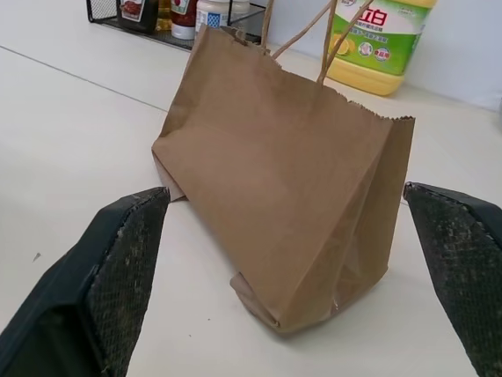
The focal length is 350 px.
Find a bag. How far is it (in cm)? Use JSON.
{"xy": [278, 219], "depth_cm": 20.9}
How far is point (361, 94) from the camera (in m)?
0.613
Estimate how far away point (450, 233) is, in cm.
8.0
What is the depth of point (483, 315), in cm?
6.9
